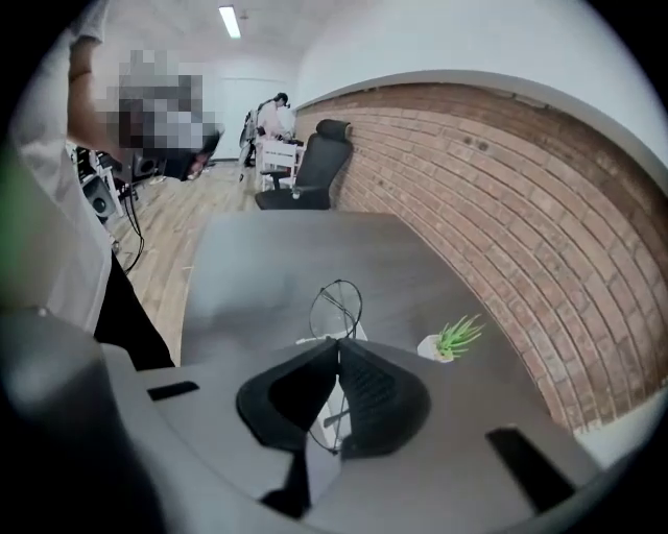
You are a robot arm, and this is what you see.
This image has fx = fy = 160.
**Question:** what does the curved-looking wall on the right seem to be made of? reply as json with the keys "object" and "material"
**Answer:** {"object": "wall", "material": "brick"}

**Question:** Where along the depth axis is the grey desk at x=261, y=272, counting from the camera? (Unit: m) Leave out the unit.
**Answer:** 0.32

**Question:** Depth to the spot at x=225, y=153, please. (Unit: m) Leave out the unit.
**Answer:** 2.94

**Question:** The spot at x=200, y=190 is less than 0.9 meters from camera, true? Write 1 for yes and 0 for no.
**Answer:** 0

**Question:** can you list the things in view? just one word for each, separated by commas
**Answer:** desk, plant, chair, wall, cable, people, speaker, light, floor

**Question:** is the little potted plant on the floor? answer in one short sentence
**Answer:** no, it's sitting on the desk.

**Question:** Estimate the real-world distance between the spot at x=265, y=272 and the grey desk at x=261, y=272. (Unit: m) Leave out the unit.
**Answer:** 0.01

